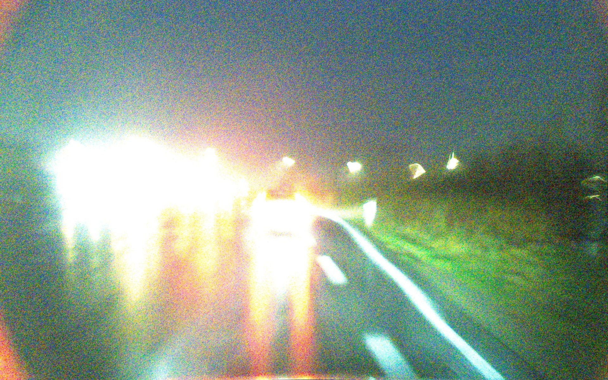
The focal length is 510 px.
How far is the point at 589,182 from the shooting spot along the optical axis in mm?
14205

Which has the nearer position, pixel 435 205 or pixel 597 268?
pixel 597 268

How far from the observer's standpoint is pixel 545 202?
13954 mm

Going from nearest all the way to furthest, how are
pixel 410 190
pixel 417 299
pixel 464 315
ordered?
pixel 464 315, pixel 417 299, pixel 410 190

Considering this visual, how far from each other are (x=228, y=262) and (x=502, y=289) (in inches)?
204

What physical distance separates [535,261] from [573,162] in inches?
165

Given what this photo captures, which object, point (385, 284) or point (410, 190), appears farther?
point (410, 190)

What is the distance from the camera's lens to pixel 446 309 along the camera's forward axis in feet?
21.5

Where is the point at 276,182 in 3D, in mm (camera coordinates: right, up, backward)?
(-985, 134, -15664)

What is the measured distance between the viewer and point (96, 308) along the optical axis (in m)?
6.45

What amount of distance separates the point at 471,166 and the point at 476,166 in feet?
9.58

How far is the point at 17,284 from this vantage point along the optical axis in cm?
794

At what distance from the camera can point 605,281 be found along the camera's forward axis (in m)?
8.91

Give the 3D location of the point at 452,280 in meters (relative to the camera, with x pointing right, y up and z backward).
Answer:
(2.47, -1.53, -8.84)

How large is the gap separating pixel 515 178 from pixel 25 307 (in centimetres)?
1272

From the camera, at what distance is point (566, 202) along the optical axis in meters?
13.5

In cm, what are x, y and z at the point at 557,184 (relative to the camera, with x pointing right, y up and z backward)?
(680, 6, -1401)

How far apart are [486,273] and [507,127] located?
6030 mm

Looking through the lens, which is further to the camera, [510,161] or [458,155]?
[458,155]

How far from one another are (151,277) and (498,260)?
25.5ft

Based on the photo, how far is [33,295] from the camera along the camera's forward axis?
7.15m

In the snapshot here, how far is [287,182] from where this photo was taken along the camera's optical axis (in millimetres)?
15712

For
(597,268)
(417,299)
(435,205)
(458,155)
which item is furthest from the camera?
(458,155)
